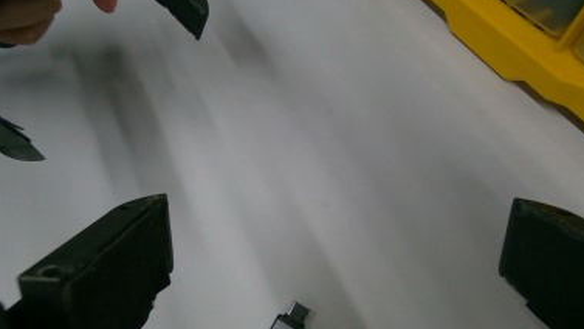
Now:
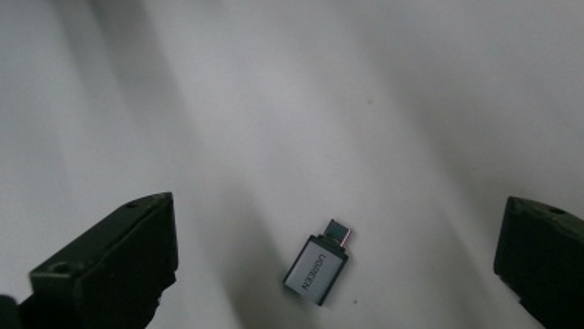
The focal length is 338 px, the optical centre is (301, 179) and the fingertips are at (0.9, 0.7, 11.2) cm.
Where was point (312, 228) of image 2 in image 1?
[280, 309]
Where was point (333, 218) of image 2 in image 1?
[297, 300]
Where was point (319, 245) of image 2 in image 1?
[285, 323]
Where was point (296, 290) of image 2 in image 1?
out of view
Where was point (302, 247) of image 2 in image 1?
[272, 324]
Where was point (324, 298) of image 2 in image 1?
out of view
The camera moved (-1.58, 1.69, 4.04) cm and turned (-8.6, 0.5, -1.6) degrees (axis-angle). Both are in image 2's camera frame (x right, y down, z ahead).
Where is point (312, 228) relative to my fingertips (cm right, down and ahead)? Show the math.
Match in image 1: (280, 309)
Lens distortion: small
Corrected for the turn = (280, 309) rotated by (8.6, -0.5, 1.6) degrees = (275, 253)
Parallax in x = 275 - 312 = -37 px
Pixels from centre = 275 - 301 = -26 px
Depth = (focal length * move right - pixels from centre * move ahead) / parallax = (338 * (-1.58) - (-26) * 4.04) / (-37) = (-534.04 - (-105.04)) / (-37) = -429 / (-37) = 11.6 cm
Right of the camera = (x - centre x) * depth / focal length = (312 - 301) * 11.6 / 338 = 0.4 cm
Down from the camera = (y - centre y) * depth / focal length = (228 - 179) * 11.6 / 338 = 1.7 cm
Offset = (right, down, depth) - fingertips = (0.4, 1.7, 11.6) - (0.9, 0.7, 11.2) = (-0.5, 1.0, 0.4) cm
If I closed now, would that point be between the fingertips? maybe
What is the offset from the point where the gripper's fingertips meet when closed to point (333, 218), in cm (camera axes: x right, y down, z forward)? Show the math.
Match in image 1: (297, 300)
Lens distortion: small
Corrected for the turn = (297, 300) rotated by (8.6, -0.5, 1.6) degrees = (292, 245)
Parallax in x = 292 - 333 = -41 px
Pixels from centre = 292 - 301 = -9 px
Depth = (focal length * move right - pixels from centre * move ahead) / parallax = (338 * (-1.58) - (-9) * 4.04) / (-41) = (-534.04 - (-36.36)) / (-41) = -497.68 / (-41) = 12.1 cm
Right of the camera = (x - centre x) * depth / focal length = (333 - 301) * 12.1 / 338 = 1.1 cm
Down from the camera = (y - centre y) * depth / focal length = (218 - 179) * 12.1 / 338 = 1.4 cm
Offset = (right, down, depth) - fingertips = (1.1, 1.4, 12.1) - (0.9, 0.7, 11.2) = (0.2, 0.7, 0.9) cm
If I closed now, would that point be between the fingertips? maybe
